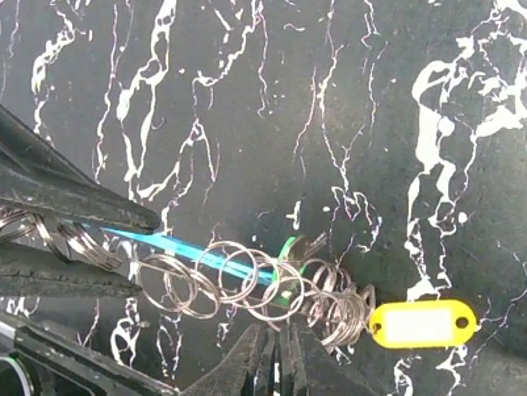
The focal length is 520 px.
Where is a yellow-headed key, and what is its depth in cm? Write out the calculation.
Pixel: (422, 324)
Endpoints: (421, 301), (423, 348)
Apparent span = √((423 − 421)² + (348 − 301)²) = 47 px
Real span ≈ 2.2 cm
Depth = focal length × real span / apparent span = 520 × 2.2 / 47 = 24.3 cm
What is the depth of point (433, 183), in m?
0.247
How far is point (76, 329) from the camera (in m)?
0.403
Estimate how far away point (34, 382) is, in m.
0.422
